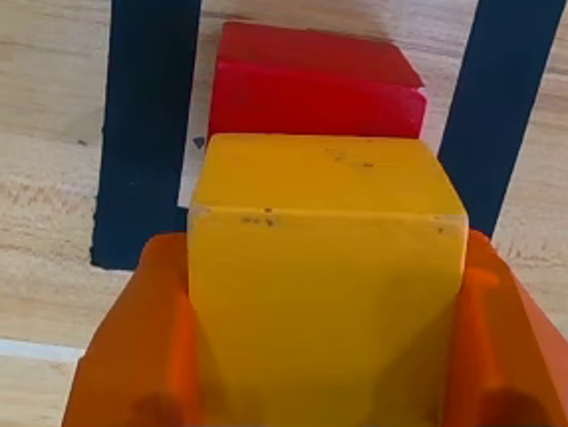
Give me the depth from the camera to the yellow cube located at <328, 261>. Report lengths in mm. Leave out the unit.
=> 113
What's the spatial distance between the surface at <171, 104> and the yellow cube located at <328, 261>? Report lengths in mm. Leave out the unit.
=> 86
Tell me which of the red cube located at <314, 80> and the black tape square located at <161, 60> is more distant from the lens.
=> black tape square
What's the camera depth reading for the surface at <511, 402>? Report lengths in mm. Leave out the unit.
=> 99
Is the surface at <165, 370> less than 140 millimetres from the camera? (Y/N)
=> Y
